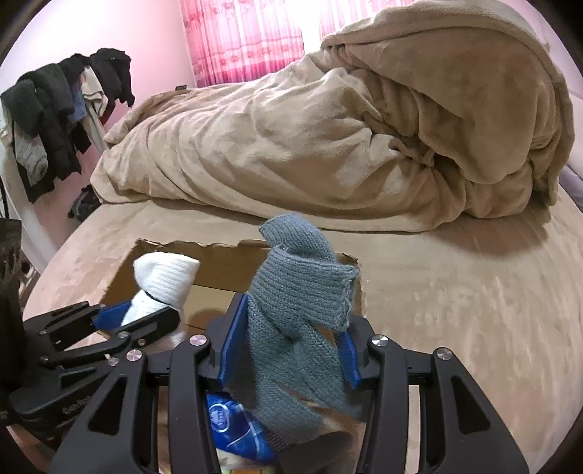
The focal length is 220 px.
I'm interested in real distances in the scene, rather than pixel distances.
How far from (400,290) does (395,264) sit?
42 mm

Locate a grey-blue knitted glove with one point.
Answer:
[299, 314]

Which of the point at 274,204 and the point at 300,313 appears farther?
the point at 274,204

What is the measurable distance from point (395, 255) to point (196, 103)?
1.882 ft

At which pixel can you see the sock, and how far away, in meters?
[164, 281], 0.144 meters

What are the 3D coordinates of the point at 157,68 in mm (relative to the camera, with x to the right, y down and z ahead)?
(-1368, -1789, 1543)

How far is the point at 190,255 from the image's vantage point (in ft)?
0.75

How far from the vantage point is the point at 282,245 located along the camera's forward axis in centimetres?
13.8

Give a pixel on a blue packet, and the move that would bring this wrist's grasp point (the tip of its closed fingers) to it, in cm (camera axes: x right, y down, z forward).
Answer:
(233,427), offset (-4.4, 11.2, -0.2)

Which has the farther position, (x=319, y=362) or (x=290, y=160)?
(x=290, y=160)

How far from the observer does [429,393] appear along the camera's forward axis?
0.180ft

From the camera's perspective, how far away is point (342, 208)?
1.024 feet

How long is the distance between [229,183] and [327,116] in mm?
184

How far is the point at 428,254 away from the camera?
26.4 cm

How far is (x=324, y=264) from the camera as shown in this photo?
108mm

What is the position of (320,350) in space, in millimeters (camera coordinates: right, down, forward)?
(16, 55, 101)

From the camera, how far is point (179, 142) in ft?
1.20

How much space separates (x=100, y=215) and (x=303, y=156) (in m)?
0.60

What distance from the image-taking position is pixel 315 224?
1.062 ft
